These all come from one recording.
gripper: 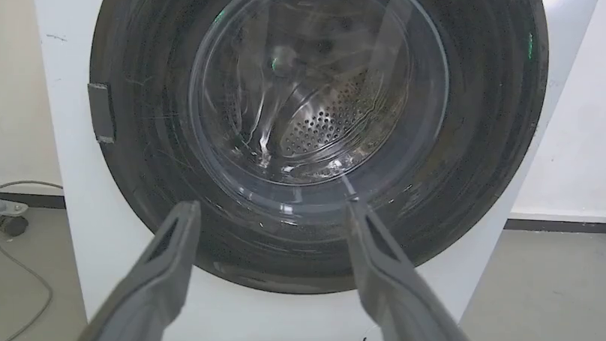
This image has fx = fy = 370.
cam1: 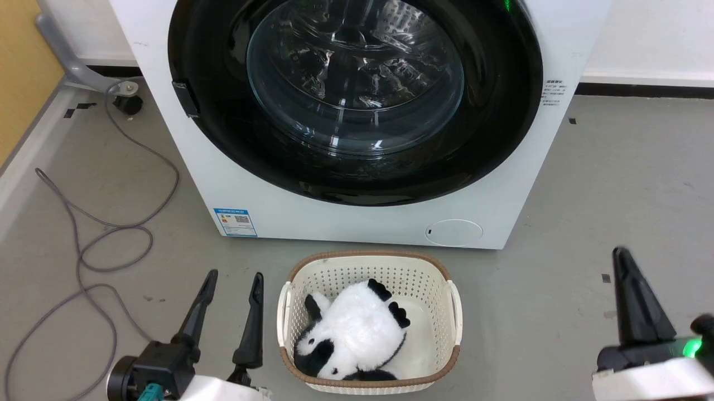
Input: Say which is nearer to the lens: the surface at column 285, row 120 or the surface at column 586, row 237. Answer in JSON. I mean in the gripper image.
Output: {"estimate": "surface at column 285, row 120"}
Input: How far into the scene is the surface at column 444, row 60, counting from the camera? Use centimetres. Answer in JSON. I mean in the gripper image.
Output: {"estimate_cm": 43.8}
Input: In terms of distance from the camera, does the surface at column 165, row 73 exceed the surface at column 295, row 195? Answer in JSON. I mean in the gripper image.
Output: {"estimate": false}
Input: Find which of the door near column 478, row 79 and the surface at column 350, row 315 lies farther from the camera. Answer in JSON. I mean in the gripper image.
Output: {"estimate": "surface at column 350, row 315"}
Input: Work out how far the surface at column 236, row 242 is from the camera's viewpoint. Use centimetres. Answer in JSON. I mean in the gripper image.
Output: {"estimate_cm": 46.6}
